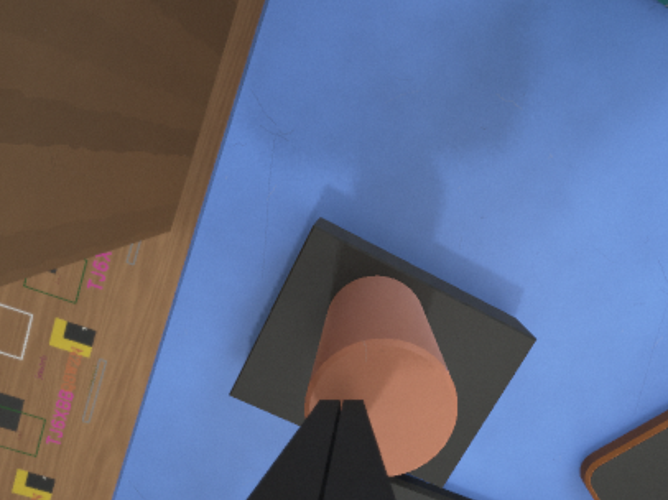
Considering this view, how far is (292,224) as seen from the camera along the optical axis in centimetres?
18.1

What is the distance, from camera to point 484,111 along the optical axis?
167 mm

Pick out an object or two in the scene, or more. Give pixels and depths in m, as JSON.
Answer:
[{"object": "cylinder", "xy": [387, 370], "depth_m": 0.096}, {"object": "box", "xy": [454, 323], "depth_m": 0.156}]

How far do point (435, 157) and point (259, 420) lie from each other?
0.446 ft

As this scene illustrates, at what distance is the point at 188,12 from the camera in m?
0.643

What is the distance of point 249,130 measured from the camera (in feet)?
0.576

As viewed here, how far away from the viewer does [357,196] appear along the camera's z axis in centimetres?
17.7

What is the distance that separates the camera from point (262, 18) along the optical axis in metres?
0.169

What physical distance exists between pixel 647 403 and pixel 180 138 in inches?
29.17

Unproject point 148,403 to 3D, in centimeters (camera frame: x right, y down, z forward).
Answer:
(-7.9, 6.7, 19.9)

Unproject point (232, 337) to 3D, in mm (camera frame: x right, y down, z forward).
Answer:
(-41, 38, 191)

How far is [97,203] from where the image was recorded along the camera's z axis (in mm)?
598

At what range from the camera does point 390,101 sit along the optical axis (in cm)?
16.9

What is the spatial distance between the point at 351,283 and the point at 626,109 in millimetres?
127
